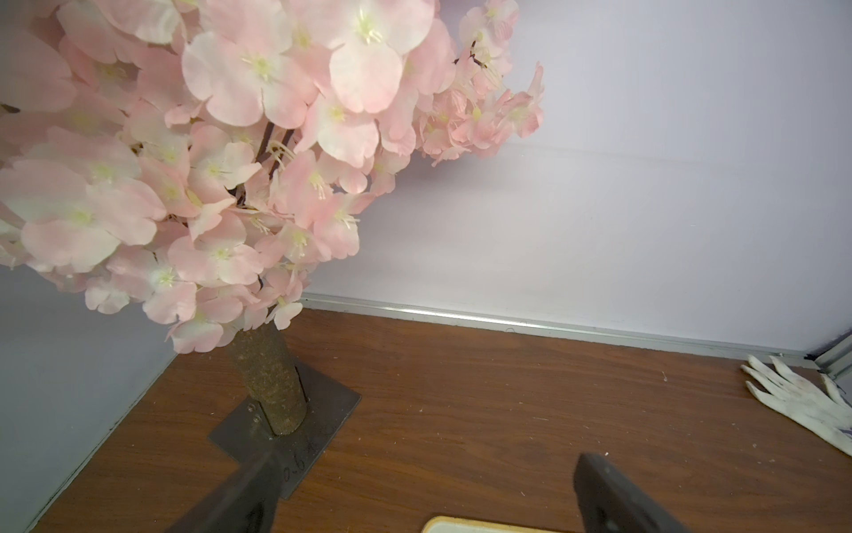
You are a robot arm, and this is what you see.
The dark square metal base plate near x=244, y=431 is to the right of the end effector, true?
Nope
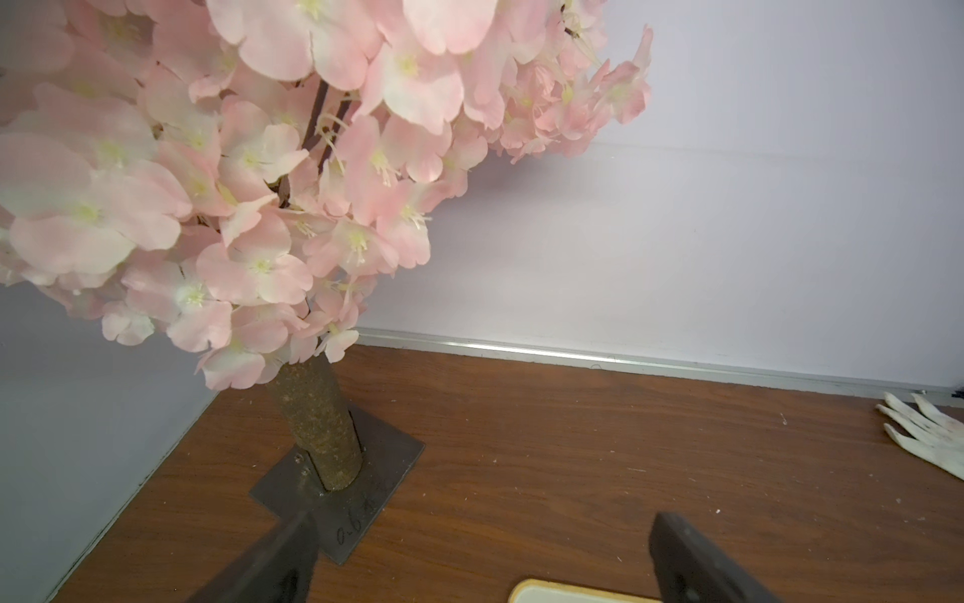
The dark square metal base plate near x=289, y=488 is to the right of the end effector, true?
Nope
